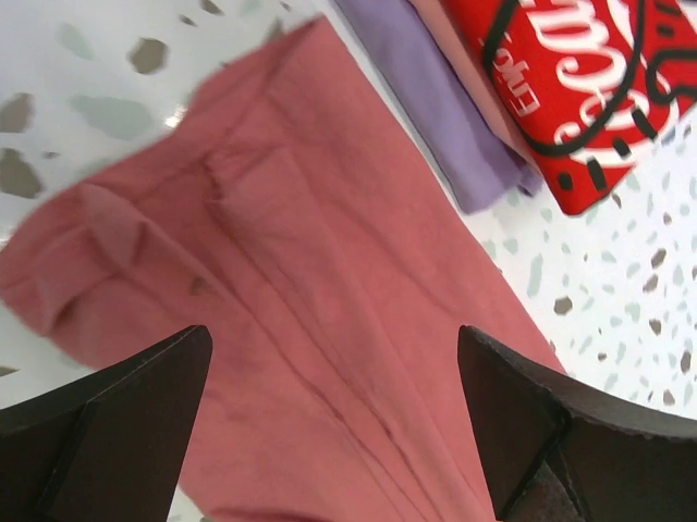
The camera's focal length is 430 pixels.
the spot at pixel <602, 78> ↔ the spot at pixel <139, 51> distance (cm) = 23
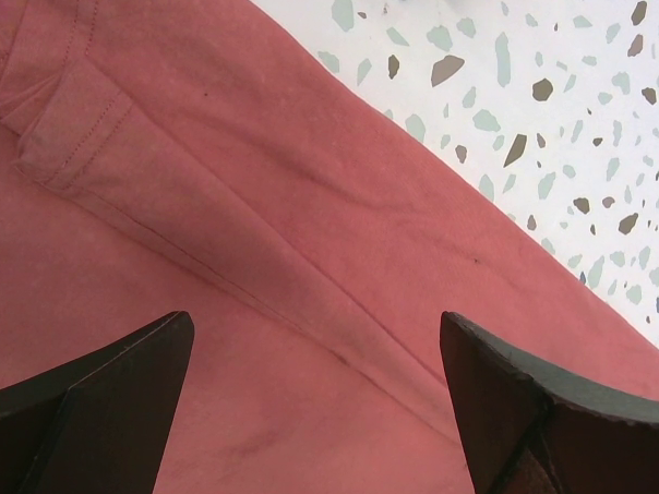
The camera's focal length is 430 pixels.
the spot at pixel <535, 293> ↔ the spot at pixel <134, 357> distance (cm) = 27
